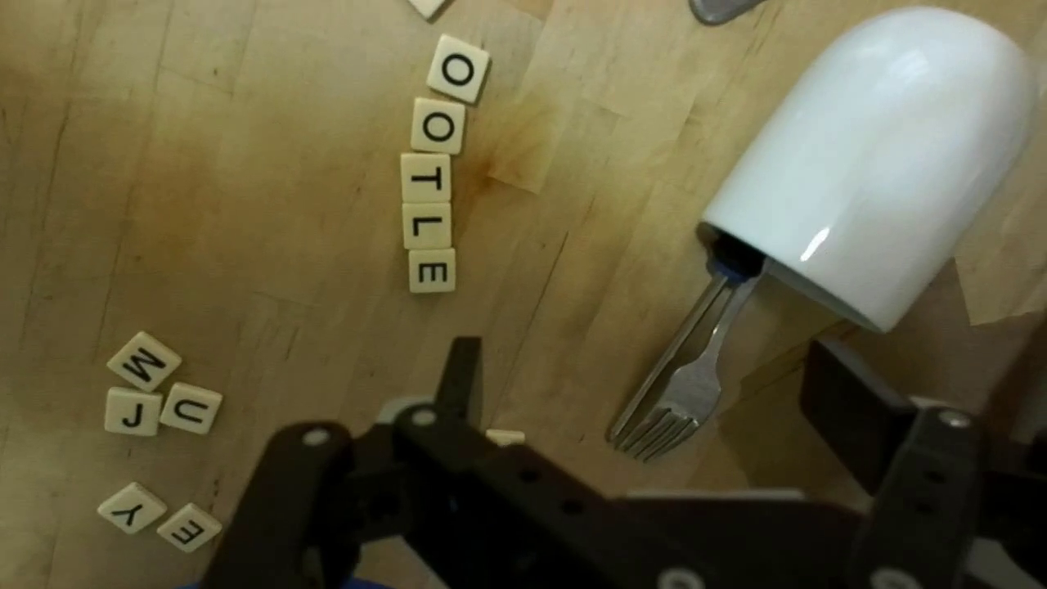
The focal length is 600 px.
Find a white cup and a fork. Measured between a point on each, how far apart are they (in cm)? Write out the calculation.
White cup: at (883, 155), depth ~ 19.8 cm
Fork: at (691, 388), depth ~ 28.7 cm
Offset across the image ~ 9.8 cm
Depth offset = 28.7 - 19.8 = 8.9 cm
Total distance = sqrt(offset across the image**2 + depth offset**2) = sqrt(9.8**2 + 8.9**2) = 13.2 cm
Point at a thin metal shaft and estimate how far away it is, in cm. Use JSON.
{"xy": [667, 357], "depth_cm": 28.8}
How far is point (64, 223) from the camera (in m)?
0.210
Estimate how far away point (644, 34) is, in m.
0.231
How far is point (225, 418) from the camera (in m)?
0.251
